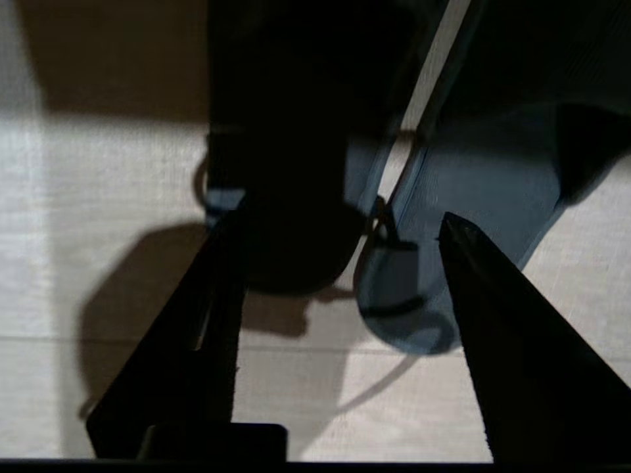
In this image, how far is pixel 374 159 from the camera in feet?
0.69

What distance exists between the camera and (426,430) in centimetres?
28.5

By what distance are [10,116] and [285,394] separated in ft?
0.68

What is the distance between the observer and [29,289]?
22.0 centimetres

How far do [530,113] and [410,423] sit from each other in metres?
0.20

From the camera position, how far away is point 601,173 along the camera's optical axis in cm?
22.2

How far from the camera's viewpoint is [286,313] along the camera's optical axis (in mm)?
241

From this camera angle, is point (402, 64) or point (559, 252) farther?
point (559, 252)

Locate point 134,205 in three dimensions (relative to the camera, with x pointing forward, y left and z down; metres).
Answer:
(0.209, 0.090, -0.015)

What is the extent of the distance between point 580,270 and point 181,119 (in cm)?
23.7

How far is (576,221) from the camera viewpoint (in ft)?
0.78

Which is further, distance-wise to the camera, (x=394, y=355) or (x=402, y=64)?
(x=394, y=355)

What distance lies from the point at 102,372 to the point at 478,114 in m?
0.25

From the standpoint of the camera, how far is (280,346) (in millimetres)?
249

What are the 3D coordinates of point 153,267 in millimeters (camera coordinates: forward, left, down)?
(222, 85, 16)

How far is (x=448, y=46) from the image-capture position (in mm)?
195

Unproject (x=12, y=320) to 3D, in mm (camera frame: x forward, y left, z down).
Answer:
(225, 163, 45)

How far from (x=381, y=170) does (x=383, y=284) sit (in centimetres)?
6.4

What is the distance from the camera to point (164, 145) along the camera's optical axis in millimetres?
200

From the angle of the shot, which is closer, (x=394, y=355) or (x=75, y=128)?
(x=75, y=128)

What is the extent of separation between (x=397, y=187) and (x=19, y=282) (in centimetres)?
20.2
